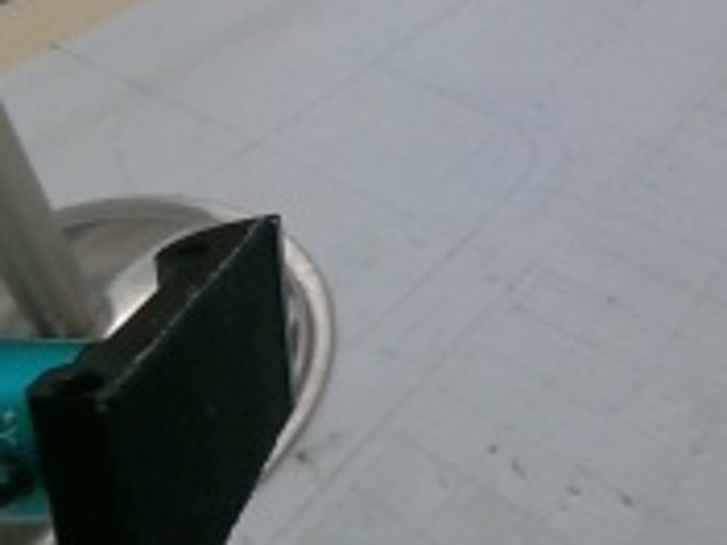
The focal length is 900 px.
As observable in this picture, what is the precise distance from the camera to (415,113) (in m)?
0.366

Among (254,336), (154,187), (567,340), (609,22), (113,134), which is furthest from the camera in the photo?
(609,22)

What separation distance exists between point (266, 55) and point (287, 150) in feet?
0.242

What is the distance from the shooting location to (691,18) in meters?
0.404

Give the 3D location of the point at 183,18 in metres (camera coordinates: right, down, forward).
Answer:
(-0.083, -0.121, 0.438)

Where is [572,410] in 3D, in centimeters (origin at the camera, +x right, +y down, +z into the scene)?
(6.0, 4.0, 25.1)

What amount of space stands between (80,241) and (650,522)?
20.1 centimetres

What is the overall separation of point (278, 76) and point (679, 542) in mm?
261

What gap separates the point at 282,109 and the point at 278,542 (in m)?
0.196

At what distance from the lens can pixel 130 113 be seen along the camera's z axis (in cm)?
38.3

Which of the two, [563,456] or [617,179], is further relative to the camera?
[617,179]

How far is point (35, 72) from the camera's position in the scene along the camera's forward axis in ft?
1.351

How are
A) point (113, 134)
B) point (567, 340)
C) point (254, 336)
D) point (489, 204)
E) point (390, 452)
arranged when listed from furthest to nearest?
1. point (113, 134)
2. point (489, 204)
3. point (567, 340)
4. point (390, 452)
5. point (254, 336)

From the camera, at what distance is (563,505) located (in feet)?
0.756

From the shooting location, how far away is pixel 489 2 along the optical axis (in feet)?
1.408

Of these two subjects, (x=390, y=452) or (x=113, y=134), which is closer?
(x=390, y=452)

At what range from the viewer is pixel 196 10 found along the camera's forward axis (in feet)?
1.456

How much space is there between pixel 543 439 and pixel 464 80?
0.187 meters

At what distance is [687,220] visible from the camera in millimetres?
304

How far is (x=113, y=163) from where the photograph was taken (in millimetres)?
358

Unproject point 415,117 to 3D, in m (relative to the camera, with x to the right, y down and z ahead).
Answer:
(0.022, -0.063, 0.363)

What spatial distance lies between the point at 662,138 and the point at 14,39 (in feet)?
0.991

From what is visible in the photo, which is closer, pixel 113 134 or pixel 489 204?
pixel 489 204
